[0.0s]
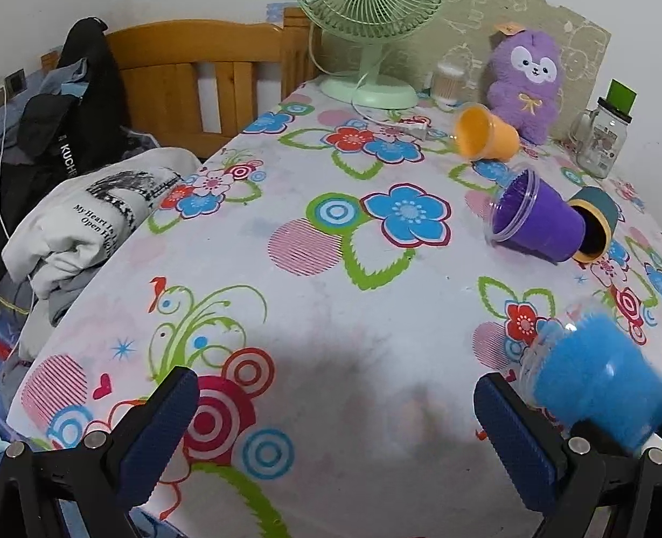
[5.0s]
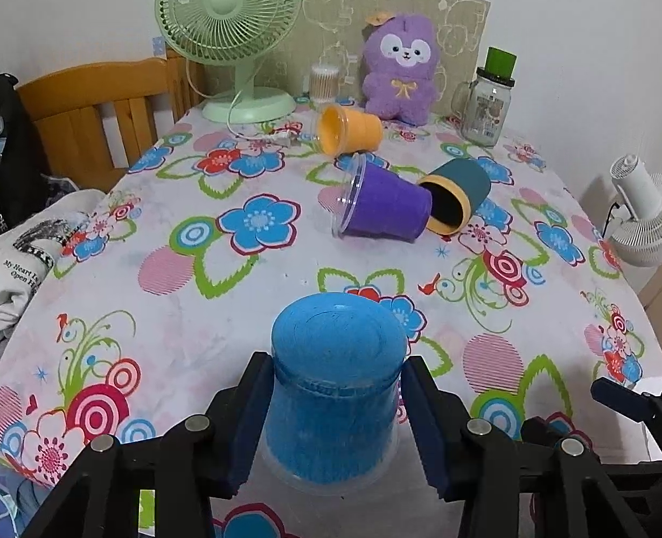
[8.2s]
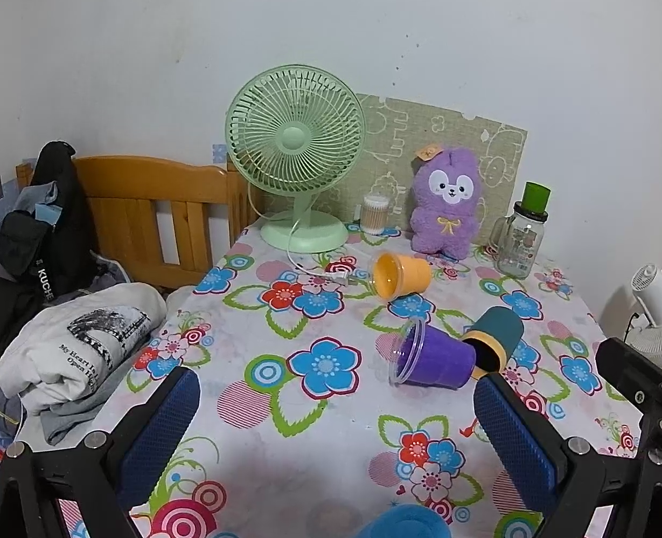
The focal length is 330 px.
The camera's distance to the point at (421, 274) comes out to 48.3 centimeters.
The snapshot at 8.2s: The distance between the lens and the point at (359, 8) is 51.1 centimeters.
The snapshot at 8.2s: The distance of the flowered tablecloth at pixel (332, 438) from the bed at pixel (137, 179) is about 75.8 centimeters.
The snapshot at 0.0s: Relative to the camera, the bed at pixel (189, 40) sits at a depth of 56.0 centimeters.
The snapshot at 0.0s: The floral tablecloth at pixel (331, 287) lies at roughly 22.8 centimeters from the camera.
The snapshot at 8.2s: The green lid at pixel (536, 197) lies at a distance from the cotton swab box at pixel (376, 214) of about 32.8 centimeters.
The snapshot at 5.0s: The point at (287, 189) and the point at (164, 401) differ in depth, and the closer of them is the point at (164, 401).
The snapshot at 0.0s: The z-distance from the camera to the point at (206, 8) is 53.2 centimeters.
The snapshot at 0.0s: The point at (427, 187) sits 32.7 centimeters from the camera.
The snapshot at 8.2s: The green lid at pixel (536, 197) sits 51.9 centimeters from the camera.
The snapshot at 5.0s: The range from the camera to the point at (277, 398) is 12.6 centimeters.
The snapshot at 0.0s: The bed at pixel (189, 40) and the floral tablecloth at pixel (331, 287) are 69.6 centimeters apart.
